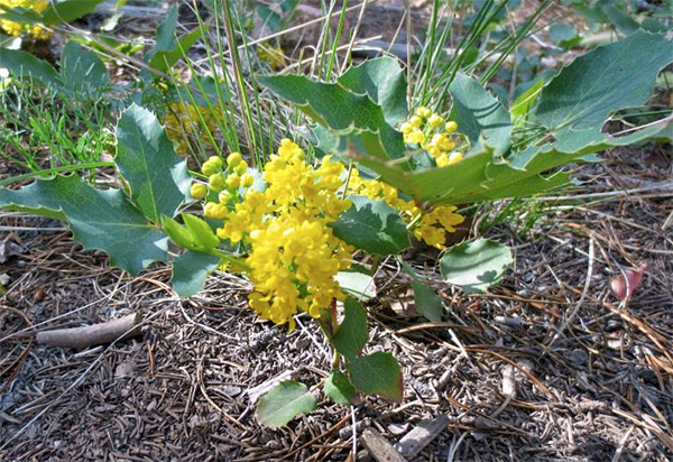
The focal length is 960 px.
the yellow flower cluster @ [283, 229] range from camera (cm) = 31.3
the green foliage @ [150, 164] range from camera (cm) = 35.6
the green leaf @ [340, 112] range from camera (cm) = 32.8
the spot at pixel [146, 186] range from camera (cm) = 35.2
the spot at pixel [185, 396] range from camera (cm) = 39.5
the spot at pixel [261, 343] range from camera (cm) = 41.7
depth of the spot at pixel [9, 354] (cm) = 41.5
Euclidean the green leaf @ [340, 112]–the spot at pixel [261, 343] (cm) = 13.0
